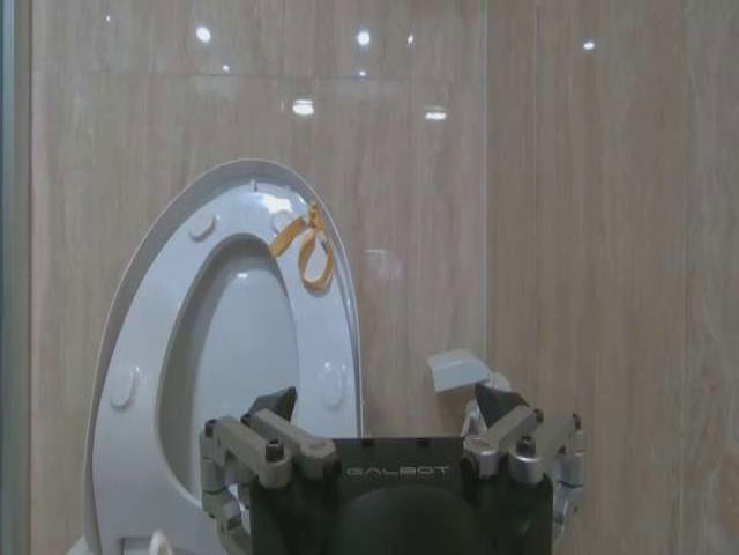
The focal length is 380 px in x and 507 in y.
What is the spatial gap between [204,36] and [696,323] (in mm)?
985

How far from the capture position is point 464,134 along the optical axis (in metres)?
0.872

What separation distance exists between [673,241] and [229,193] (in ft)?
1.929

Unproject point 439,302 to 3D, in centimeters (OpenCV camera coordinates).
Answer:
(14.8, 3.3, 84.4)

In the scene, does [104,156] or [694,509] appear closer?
[694,509]

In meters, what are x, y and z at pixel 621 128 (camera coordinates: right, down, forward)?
(0.270, -0.125, 0.401)

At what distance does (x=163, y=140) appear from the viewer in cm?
85.7

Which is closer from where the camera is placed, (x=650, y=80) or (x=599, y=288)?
(x=650, y=80)

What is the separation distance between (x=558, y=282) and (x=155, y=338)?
1.950 feet

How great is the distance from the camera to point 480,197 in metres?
0.862

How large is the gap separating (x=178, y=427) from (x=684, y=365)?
62.4 cm

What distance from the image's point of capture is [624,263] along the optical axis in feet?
1.294

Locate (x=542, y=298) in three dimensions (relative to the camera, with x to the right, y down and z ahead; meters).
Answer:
(0.266, 0.019, 0.586)

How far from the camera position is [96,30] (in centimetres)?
85.6

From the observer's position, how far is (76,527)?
774 mm

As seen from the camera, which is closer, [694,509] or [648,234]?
[694,509]

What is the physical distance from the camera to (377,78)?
881 mm

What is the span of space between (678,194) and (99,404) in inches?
28.08

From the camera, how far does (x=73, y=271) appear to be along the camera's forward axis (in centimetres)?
82.7

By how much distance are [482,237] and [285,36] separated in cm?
58.2

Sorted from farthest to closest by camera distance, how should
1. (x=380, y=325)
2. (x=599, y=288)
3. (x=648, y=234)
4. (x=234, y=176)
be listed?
(x=380, y=325) > (x=234, y=176) > (x=599, y=288) > (x=648, y=234)

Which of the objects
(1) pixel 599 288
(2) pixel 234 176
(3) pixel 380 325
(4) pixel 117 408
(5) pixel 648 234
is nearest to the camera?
(5) pixel 648 234

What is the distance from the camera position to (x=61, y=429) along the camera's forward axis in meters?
0.792
